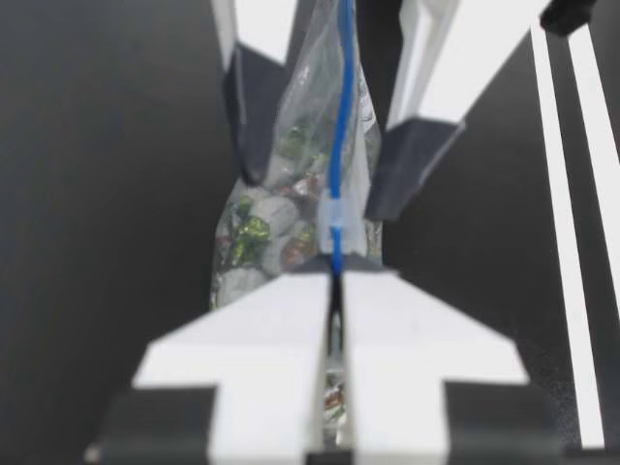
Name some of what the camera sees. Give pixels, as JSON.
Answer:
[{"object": "slider", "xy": [332, 221]}, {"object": "blue zip", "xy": [341, 117]}]

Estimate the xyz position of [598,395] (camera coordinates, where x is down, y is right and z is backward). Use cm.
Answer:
(7.7, 12.4, -28.6)

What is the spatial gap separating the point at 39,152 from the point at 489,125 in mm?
265

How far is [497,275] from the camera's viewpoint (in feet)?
1.050

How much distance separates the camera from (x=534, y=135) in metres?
0.387

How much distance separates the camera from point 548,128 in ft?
1.285

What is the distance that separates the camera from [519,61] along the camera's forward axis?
42.9cm

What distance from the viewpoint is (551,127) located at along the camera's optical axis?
393mm

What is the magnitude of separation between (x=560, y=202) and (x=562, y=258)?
3.9cm

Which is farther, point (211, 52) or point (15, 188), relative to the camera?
point (211, 52)

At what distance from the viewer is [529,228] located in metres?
0.341

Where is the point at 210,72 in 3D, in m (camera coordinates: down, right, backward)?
(-0.099, -0.075, -0.390)

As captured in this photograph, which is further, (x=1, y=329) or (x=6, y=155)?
(x=6, y=155)

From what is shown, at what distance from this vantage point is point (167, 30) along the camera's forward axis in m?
0.410

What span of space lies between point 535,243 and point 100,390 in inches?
9.05

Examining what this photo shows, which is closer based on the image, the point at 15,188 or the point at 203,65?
the point at 15,188

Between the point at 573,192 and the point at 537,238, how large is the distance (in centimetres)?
4.6

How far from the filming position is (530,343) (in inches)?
11.74
